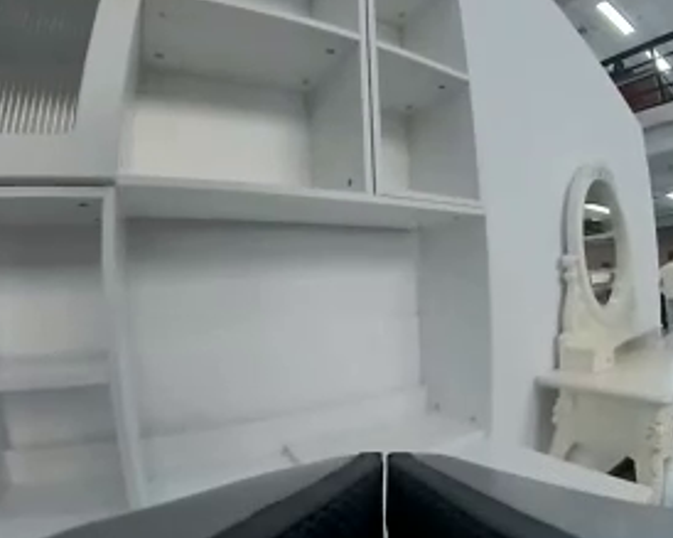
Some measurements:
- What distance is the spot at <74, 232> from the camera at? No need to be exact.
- 63 cm
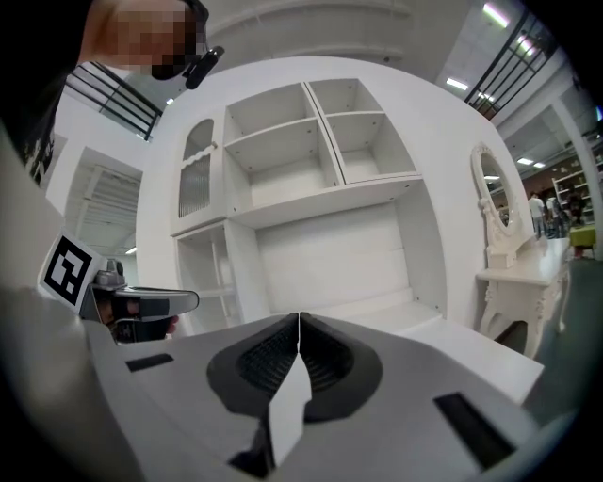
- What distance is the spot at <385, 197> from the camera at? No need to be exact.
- 52 cm
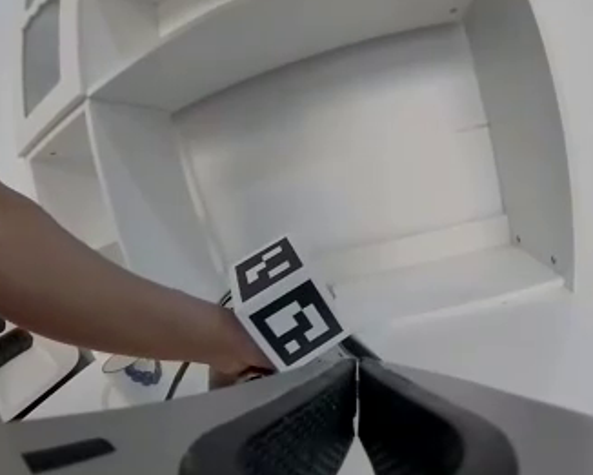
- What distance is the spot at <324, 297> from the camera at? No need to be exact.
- 19 cm
